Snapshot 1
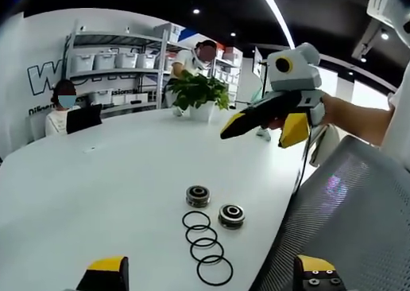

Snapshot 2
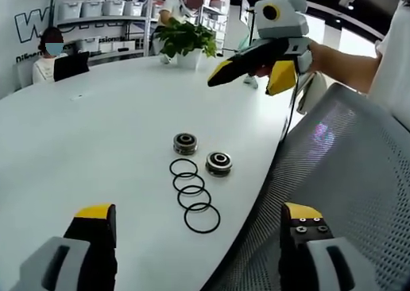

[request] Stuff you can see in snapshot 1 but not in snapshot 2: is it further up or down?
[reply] up
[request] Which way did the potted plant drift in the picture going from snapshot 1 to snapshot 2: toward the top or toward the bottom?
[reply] toward the top
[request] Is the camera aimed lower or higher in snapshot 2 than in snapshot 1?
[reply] lower
